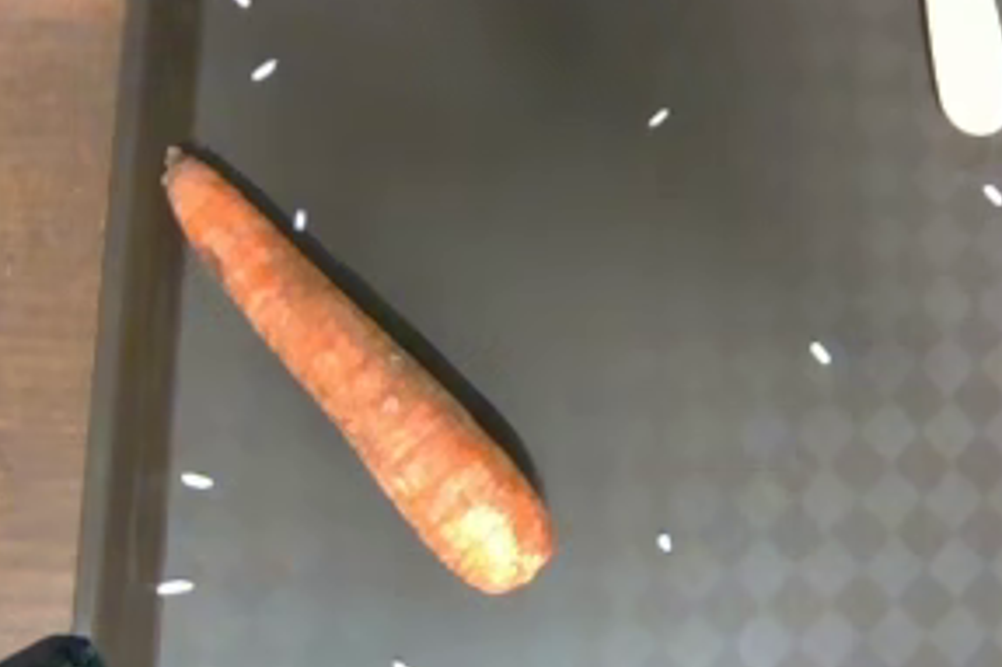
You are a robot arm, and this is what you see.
length (the carrot): 0.128 metres
estimated width of the carrot: 0.021 metres
